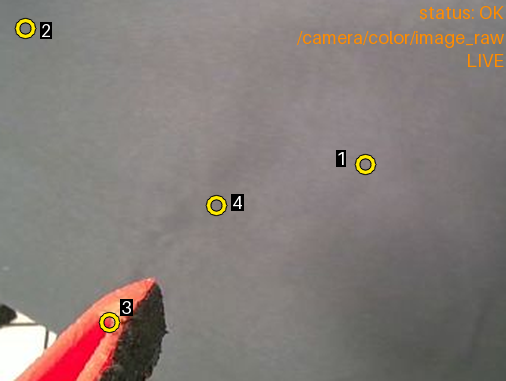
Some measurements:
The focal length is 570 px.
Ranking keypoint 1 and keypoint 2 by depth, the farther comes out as keypoint 2.
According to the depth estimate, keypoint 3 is 85 mm from the camera.
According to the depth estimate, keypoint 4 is 204 mm from the camera.
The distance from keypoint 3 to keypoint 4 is 120 mm.
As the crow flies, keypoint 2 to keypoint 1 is 129 mm.
